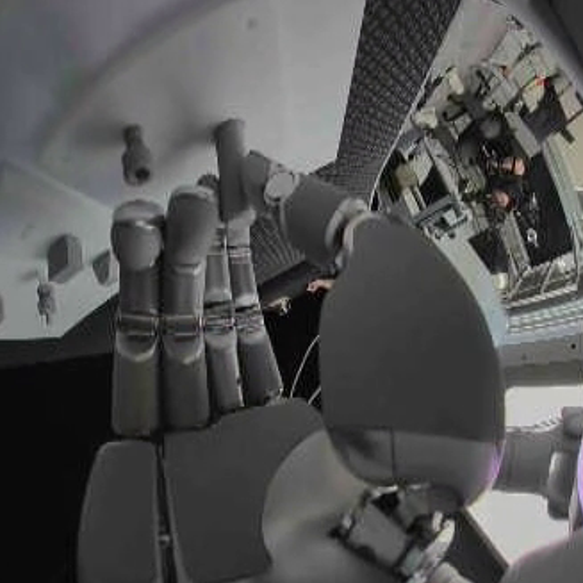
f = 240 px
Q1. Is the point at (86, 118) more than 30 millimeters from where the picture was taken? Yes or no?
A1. Yes

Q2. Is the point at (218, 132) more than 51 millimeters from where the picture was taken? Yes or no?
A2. Yes

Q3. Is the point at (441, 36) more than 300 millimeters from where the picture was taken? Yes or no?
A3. No

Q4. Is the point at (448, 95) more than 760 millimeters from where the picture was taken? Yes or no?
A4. Yes

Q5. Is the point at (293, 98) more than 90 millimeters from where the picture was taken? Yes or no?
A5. Yes

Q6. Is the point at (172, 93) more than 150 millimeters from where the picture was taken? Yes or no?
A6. No

